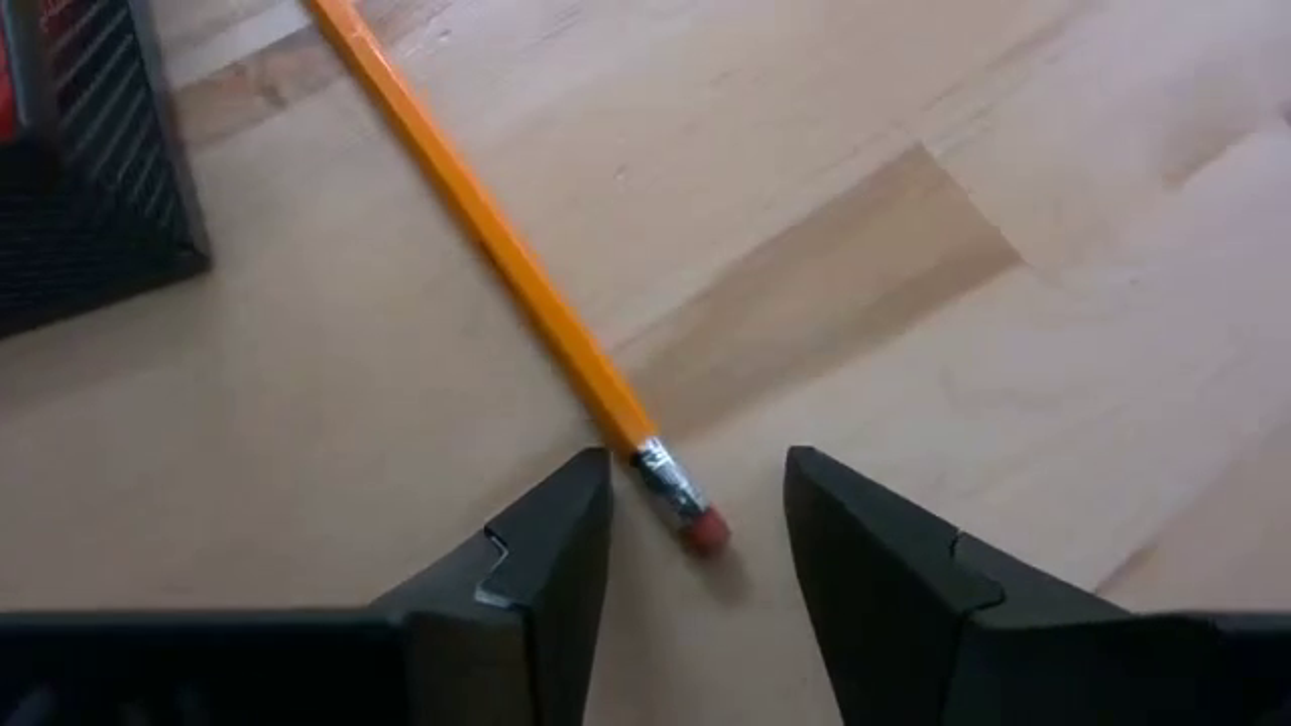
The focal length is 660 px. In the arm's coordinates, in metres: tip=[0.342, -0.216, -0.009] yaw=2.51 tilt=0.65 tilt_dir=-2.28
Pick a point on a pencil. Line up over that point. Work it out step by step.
Pencil: at (630, 432)
Going straight down, the gripper lands at: (709, 483)
Gap right in the image ≈ -0.014 m
Gap up in the image ≈ 0.009 m
Image right, in the arm's axes = (cos(yaw), sin(yaw)) = (cos(2.51), sin(2.51)) = (-0.807, 0.590)
Image up, in the arm's axes = (-sin(yaw), cos(yaw)) = (-0.590, -0.807)
Move = gap right * image right + gap up * image up = -0.014 * (-0.807, 0.590) + 0.009 * (-0.590, -0.807) = (0.006, -0.016) m
Goal = tip + move = (0.342, -0.216) + (0.006, -0.016) = (0.348, -0.232) m
Length of the move = sqrt(0.006^2 + (-0.016)^2) = 0.017 m
Lined up before moving (within 0.02 m)? 0.017 < 0.02, so yes
